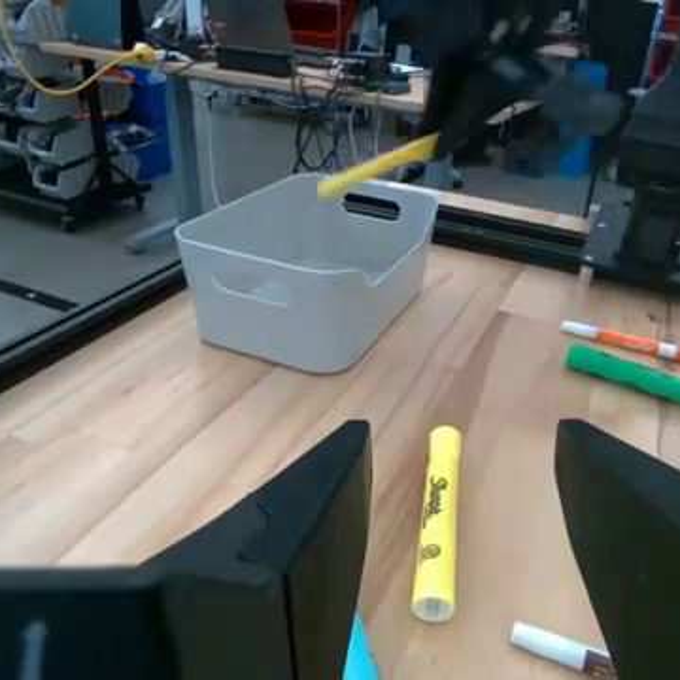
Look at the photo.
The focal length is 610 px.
If the white cap near (531,639) were picked up and set down at the yellow Sharpie-labelled marker near (422,150), it would have traveled across the image to the left.
In image terms, the vertical direction the yellow Sharpie-labelled marker near (422,150) must move to reach the white cap near (531,639) is down.
Pushing the white cap near (531,639) to the yellow Sharpie-labelled marker near (422,150) moves it, in depth from the camera, farther
